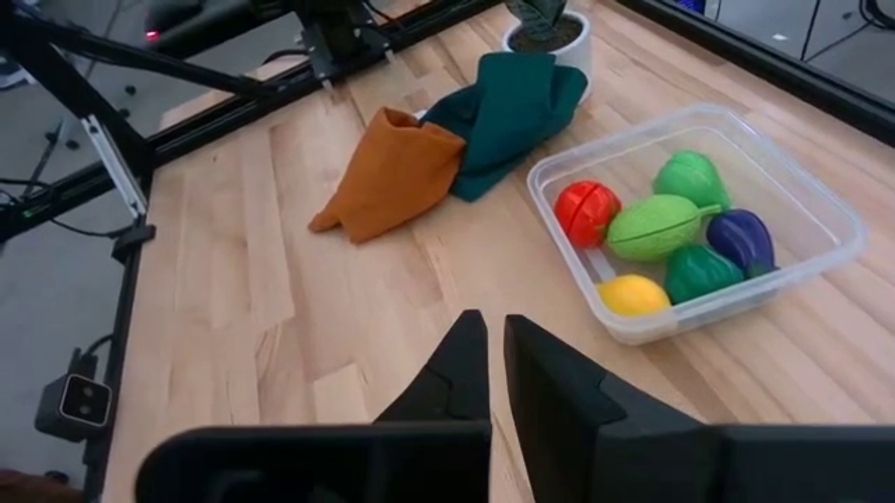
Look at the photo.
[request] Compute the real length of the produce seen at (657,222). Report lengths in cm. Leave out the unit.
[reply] 6.7
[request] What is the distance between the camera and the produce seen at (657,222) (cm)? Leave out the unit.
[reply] 33.9
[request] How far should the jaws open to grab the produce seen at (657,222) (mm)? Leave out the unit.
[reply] 44
